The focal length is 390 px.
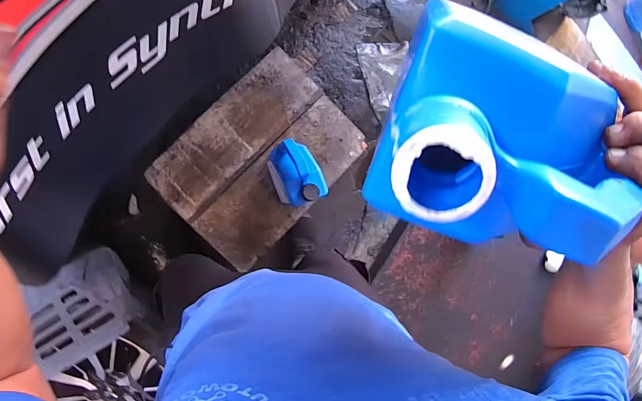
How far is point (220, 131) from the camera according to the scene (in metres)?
1.021

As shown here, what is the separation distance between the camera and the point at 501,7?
1.427 meters

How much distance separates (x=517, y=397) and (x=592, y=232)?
0.584 ft

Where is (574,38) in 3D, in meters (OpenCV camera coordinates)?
(1.427, -0.847, 1.669)

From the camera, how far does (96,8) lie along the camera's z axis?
8.93 inches

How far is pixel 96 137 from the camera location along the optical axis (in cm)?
31.5

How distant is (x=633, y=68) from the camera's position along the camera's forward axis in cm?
179.7

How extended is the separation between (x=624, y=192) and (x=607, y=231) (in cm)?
4.3

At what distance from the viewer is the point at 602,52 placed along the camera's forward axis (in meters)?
1.720

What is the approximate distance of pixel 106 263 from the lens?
1.052 meters

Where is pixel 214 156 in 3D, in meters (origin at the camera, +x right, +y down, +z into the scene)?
(-0.289, -0.117, 1.019)

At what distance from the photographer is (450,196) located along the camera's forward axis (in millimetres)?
140

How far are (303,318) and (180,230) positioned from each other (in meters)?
1.249

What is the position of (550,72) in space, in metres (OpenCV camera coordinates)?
(0.092, -0.048, 0.128)

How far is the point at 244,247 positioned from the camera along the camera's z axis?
1.036 meters
